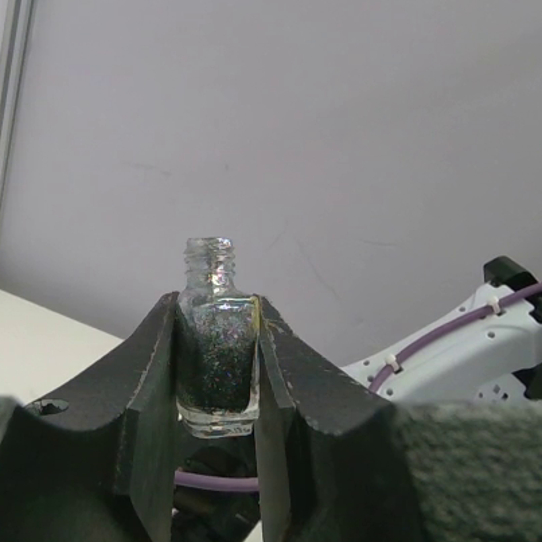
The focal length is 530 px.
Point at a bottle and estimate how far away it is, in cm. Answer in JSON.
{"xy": [217, 320], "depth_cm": 12.5}
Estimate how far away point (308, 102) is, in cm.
75.2
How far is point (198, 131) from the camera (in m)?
0.804
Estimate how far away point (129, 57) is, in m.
0.785
